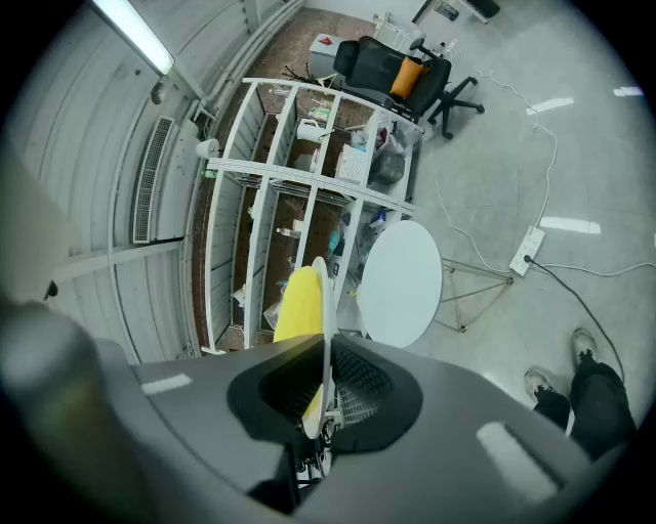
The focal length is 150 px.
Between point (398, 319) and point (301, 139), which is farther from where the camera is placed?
point (301, 139)

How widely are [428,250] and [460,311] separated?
730 mm

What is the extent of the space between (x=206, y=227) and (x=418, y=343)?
2648 millimetres

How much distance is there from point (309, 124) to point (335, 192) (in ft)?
2.697

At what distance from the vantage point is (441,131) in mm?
1026

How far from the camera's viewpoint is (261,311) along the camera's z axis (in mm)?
2004

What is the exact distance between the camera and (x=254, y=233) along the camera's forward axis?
122.2 centimetres

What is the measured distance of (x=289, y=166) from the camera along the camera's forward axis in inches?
67.62

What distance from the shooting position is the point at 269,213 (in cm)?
156.4

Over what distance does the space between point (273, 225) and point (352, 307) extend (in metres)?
1.462

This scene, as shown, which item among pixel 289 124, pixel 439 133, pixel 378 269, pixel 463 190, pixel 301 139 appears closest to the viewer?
pixel 378 269

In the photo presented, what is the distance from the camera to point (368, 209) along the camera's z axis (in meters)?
1.862

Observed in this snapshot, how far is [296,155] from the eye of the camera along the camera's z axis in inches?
67.10

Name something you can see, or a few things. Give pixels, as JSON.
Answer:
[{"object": "yellow corn", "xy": [297, 302]}, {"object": "plate", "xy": [327, 306]}]

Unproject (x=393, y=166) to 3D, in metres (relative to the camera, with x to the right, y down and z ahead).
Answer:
(0.606, -0.899, 1.302)

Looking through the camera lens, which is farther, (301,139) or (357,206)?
(301,139)

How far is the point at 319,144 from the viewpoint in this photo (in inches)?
67.47

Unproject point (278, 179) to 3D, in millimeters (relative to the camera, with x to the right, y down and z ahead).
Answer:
(-481, -746, 1312)
